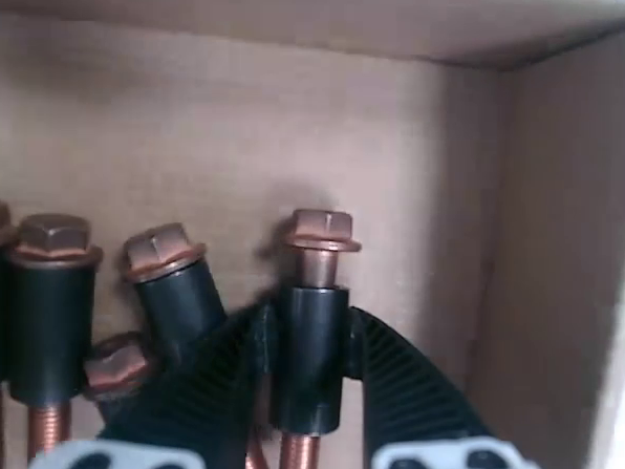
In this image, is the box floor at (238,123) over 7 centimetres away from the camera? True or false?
True
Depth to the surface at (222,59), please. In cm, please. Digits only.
11.8
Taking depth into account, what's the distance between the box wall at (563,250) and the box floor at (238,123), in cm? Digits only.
8.2
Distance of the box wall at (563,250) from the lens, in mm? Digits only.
104
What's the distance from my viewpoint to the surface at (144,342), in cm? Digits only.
12.5
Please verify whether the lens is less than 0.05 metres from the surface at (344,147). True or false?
False
